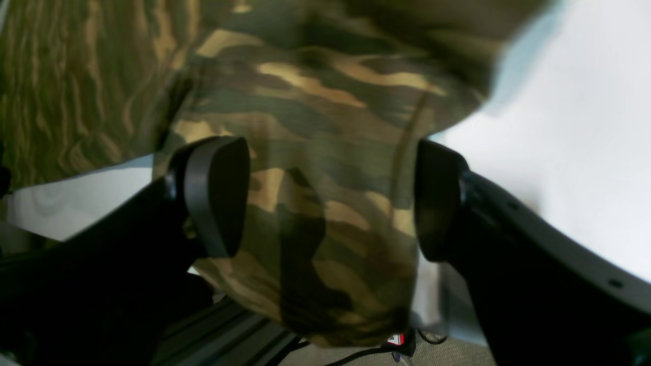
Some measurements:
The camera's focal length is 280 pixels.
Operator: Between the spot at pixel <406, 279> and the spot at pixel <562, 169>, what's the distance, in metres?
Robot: ~0.069 metres
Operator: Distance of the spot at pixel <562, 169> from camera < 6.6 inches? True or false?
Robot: True
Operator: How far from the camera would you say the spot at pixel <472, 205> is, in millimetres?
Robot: ~68 millimetres
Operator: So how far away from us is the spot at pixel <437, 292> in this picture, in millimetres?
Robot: ~116 millimetres
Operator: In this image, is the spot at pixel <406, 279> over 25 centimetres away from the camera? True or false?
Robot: False
